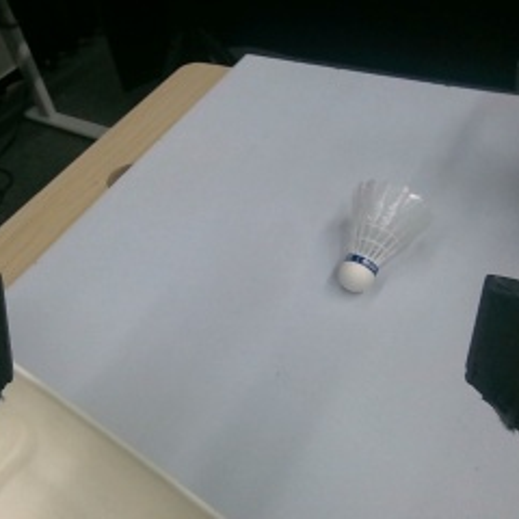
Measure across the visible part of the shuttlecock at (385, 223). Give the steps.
True size ≈ 7.4 cm
Edge pixels: (372, 281), (394, 184)
Apparent size = √((394 - 372)² + (281 - 184)²) = 99 px
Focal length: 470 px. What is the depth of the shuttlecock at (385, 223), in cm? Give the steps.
Depth = focal length × true size / apparent size = 470 × 7.4 / 99 = 35.1 cm
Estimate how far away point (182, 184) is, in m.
0.488
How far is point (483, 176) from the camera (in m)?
0.425
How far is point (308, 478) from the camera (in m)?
0.283
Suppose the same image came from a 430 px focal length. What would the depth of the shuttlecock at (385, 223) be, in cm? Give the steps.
Depth = focal length × true size / apparent size = 430 × 7.4 / 99 = 32.1 cm
